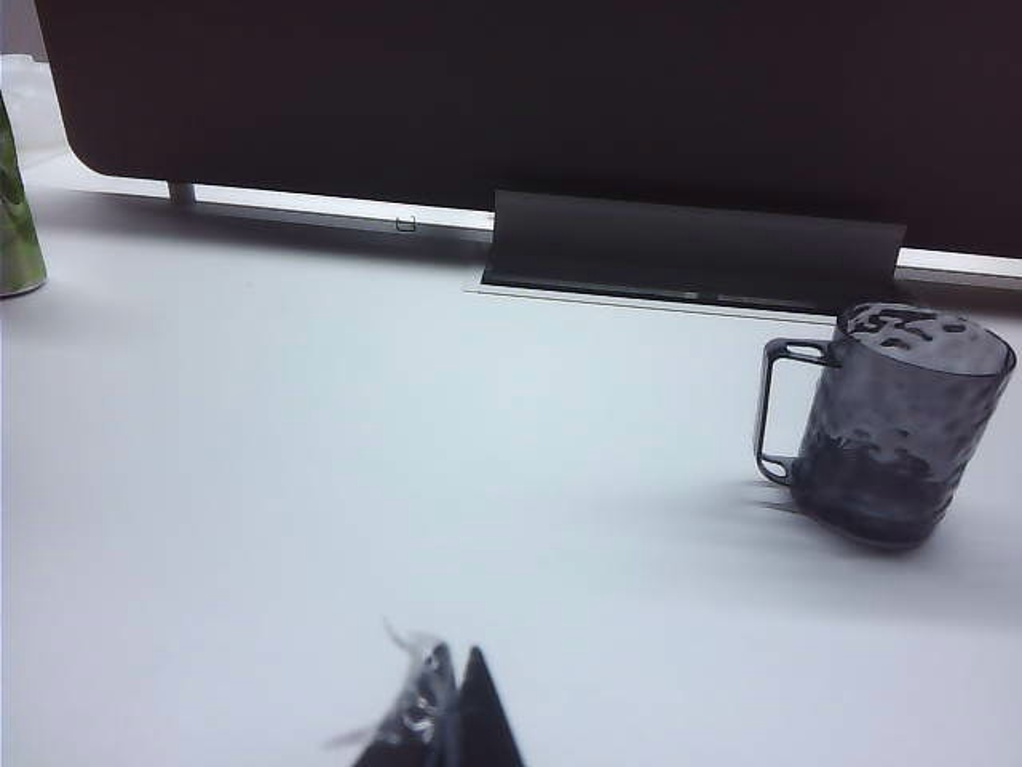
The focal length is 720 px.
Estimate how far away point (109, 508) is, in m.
0.342
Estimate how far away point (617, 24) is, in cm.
59.8
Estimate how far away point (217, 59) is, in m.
0.636
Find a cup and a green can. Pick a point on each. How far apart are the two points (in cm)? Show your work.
Cup: at (888, 422), depth ~ 32.8 cm
Green can: at (15, 208), depth ~ 49.5 cm
Offset across the image ~ 52.9 cm
Depth offset = 49.5 - 32.8 = 16.7 cm
Distance = sqrt(offset across the image**2 + depth offset**2) = sqrt(52.9**2 + 16.7**2) = 55.5 cm
